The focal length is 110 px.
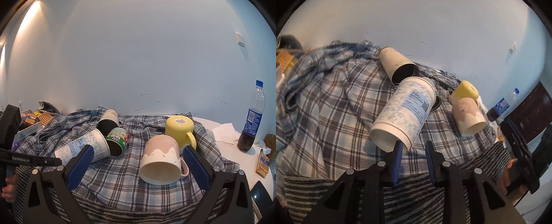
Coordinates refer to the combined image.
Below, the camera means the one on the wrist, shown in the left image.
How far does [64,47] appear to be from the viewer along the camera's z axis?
0.444m

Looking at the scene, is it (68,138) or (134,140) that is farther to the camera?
(68,138)

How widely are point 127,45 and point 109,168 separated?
52.6cm

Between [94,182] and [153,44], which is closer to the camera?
[94,182]

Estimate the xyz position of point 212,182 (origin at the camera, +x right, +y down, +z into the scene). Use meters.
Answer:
(0.052, 0.047, 0.049)

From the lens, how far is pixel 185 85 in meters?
0.497

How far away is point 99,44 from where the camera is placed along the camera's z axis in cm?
44.6

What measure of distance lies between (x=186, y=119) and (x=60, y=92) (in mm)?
736

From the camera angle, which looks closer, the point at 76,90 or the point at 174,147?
the point at 174,147

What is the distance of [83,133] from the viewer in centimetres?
41.3

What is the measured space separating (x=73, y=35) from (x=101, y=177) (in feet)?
2.397

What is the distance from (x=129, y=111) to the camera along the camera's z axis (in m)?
0.581

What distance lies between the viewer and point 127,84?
0.525 metres

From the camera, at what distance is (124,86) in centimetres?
53.0

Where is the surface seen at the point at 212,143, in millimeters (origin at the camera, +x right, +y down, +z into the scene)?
(202, 78, 227)

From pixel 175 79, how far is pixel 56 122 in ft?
1.997

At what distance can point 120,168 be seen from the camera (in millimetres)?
245
